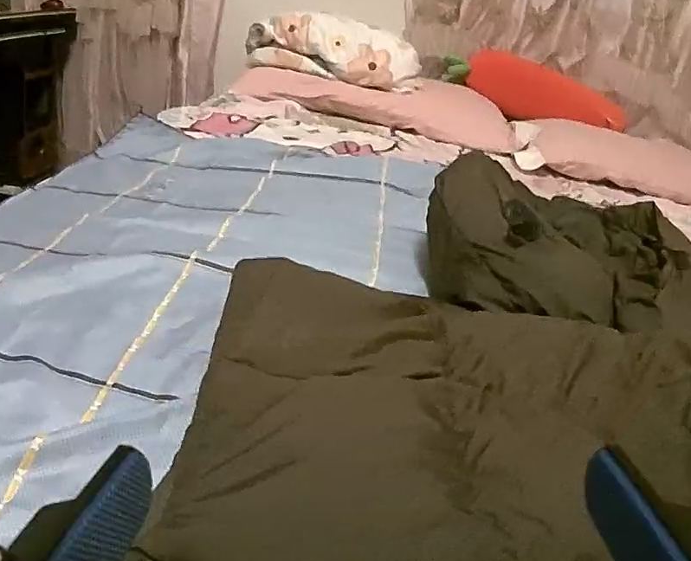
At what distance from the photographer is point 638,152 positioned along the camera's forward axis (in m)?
1.183

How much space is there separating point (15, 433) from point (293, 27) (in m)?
1.145

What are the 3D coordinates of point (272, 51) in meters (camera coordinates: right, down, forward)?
(-0.180, -0.557, 1.206)

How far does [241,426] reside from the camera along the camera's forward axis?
228 millimetres

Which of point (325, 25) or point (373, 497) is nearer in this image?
point (373, 497)

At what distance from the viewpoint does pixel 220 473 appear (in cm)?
20.9

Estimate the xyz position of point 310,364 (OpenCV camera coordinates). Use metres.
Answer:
(-0.018, 0.042, 0.265)

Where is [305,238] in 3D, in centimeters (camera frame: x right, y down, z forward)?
(-4.2, -4.4, 55.0)

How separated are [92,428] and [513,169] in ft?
3.240

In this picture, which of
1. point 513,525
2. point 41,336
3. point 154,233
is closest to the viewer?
point 513,525

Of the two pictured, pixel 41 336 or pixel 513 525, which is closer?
pixel 513 525

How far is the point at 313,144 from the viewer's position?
0.939 meters

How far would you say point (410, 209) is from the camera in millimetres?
677

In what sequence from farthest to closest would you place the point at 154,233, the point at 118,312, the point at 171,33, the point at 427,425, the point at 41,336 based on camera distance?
the point at 171,33, the point at 154,233, the point at 118,312, the point at 41,336, the point at 427,425

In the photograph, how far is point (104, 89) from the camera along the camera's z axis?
1514 mm

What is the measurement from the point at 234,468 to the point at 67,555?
0.143 m

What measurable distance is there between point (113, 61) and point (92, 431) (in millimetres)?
1537

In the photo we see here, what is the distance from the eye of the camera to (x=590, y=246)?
18.72 inches

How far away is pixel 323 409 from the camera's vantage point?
237mm

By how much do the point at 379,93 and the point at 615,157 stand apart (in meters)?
0.580

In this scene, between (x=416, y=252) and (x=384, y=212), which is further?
(x=384, y=212)

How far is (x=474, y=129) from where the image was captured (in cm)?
116.7

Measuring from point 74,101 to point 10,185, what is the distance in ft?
1.157
